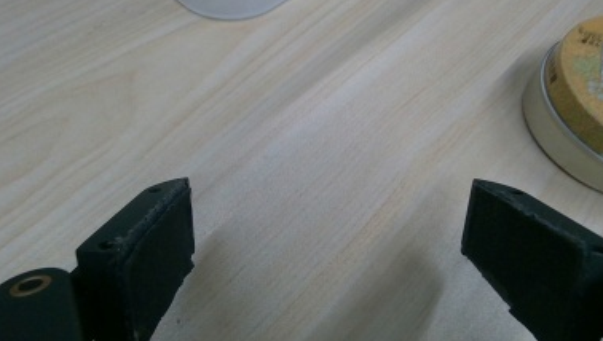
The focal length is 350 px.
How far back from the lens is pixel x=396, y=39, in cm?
About 15.7 centimetres.

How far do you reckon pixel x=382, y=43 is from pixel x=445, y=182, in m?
It comes to 0.070 metres.

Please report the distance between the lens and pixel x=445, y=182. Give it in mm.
It's 125 millimetres away.

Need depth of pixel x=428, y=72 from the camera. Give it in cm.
It's roughly 14.9 centimetres from the lens.

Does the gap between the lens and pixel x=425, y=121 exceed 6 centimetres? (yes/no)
yes

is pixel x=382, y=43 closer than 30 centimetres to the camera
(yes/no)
yes

